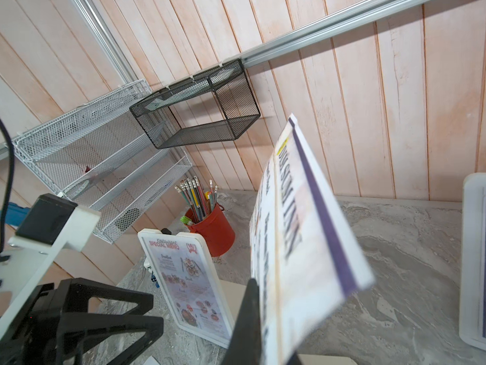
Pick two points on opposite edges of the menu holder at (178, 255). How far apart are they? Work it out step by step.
Physical span: about 22.1 cm
Opposite edges: (170, 235), (216, 344)
Span in pixels = sqrt((216 - 170)^2 + (344 - 235)^2) = 118 px
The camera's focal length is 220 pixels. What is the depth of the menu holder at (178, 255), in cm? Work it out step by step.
Distance = focal length * physical span / span in pixels = 220 * 22.1 / 118 = 41.2 cm
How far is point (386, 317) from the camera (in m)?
0.348
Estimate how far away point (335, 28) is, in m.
0.376
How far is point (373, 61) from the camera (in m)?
0.413
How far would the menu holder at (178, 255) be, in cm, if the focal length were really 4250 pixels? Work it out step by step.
Distance = focal length * physical span / span in pixels = 4250 * 22.1 / 118 = 796.0 cm
